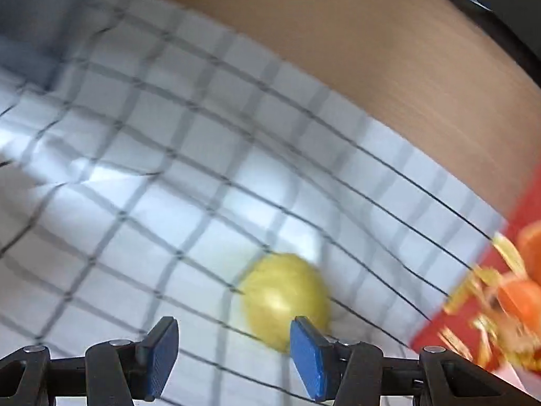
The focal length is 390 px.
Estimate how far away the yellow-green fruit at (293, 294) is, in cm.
25.2
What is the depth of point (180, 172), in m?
0.289
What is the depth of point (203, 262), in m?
0.270
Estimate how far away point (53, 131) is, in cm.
26.2
